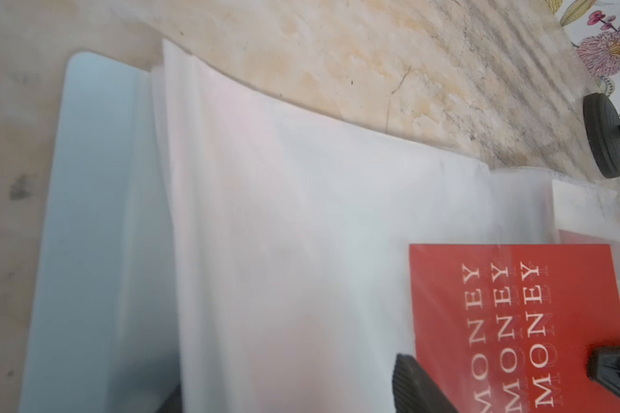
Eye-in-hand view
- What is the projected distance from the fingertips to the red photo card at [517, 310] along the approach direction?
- Looks like 5.6 centimeters.
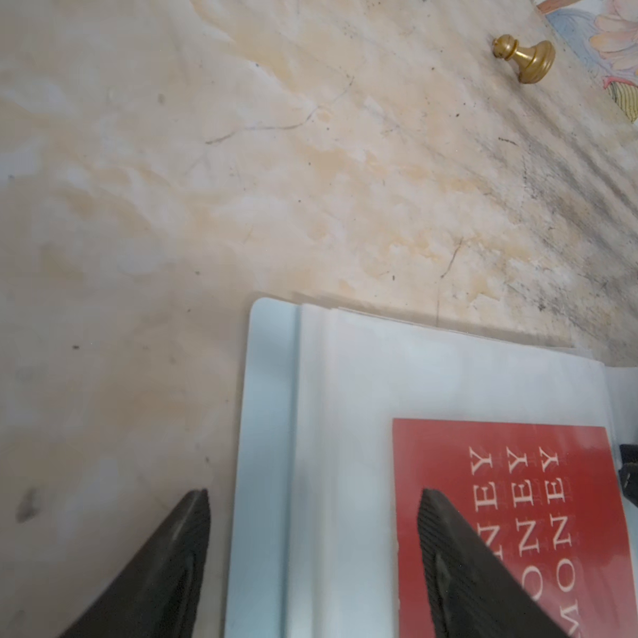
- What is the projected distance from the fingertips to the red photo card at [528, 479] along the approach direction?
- Looks like 4.2 centimeters.
